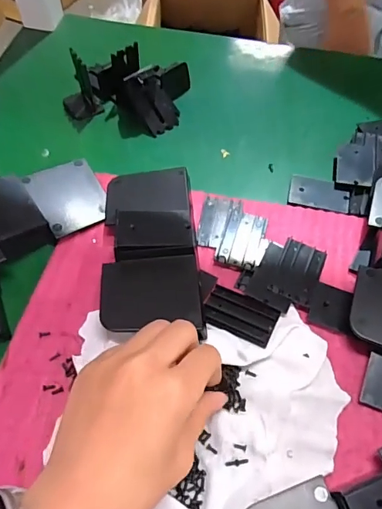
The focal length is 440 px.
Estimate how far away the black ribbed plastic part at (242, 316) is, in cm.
33.0
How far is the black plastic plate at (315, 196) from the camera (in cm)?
41.1
